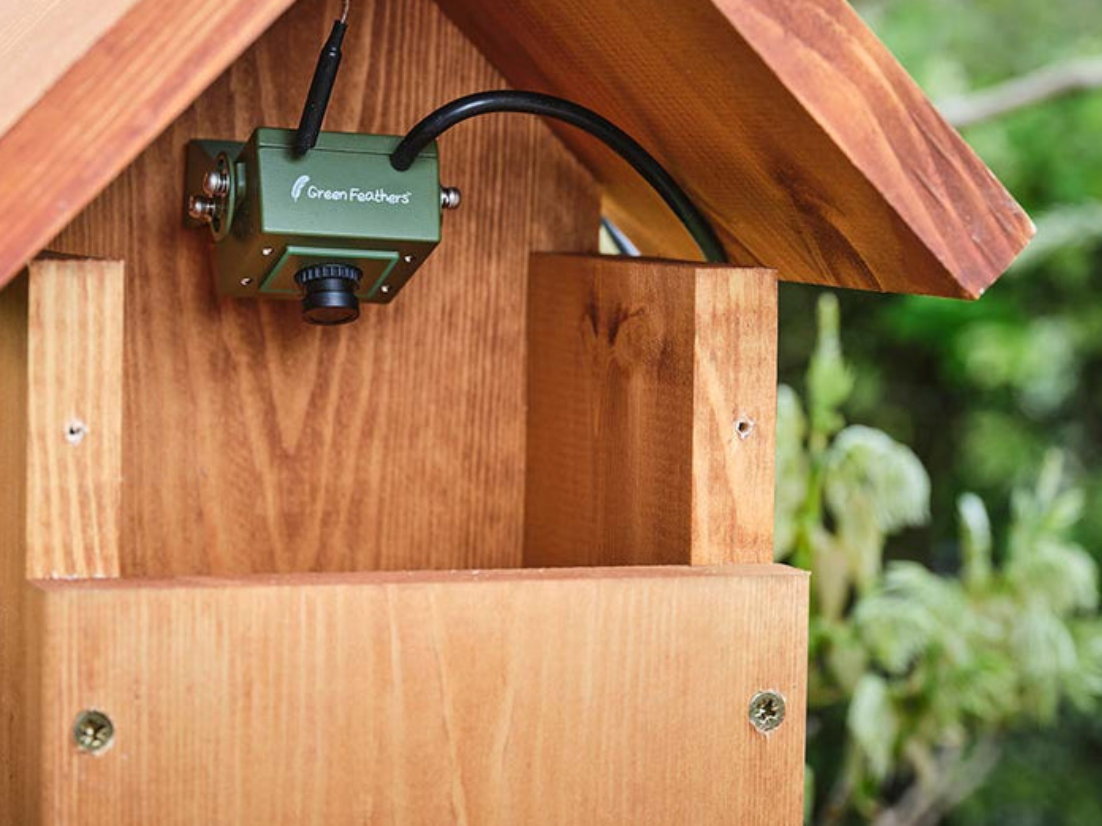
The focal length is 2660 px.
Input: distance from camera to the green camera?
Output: Approx. 63.2 centimetres.
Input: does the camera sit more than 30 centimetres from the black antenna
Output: Yes.
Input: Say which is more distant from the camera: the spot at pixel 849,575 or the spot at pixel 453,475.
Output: The spot at pixel 849,575.
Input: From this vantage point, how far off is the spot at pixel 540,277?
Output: Approx. 72.0 centimetres.
